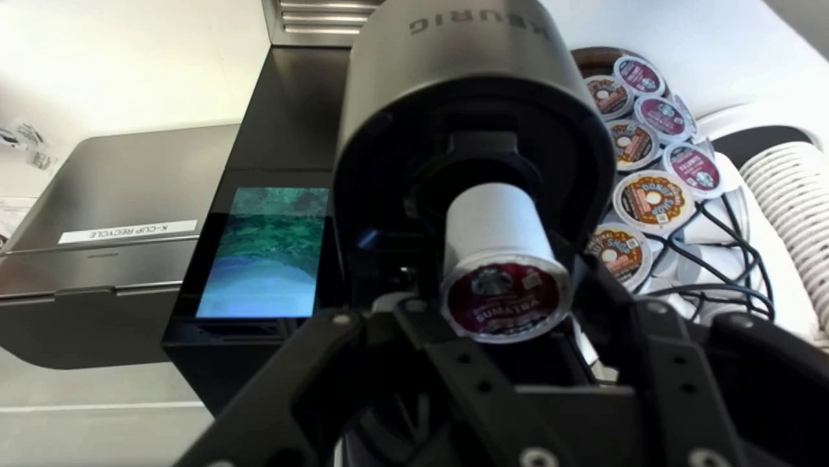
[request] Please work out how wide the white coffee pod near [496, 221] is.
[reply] Just about 3.8cm.
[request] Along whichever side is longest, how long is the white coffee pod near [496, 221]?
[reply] My estimate is 5.8cm.
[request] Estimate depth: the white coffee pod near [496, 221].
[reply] Estimated at 16.1cm.
